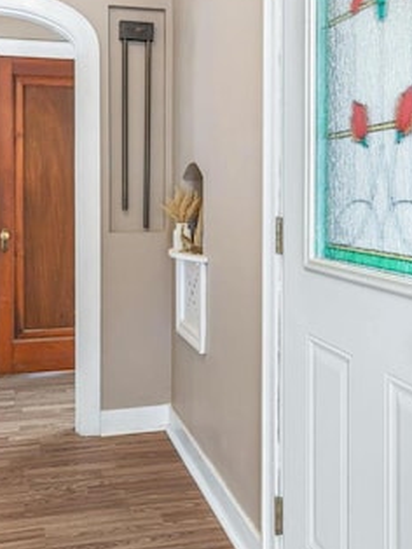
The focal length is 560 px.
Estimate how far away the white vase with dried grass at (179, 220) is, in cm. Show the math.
Opposite edges: (182, 186), (181, 251)
True size ≈ 30.7 cm
Apparent size = √((182 − 181)² + (251 − 186)²) = 65 px
Depth = focal length × true size / apparent size = 560 × 30.7 / 65 = 264.5 cm
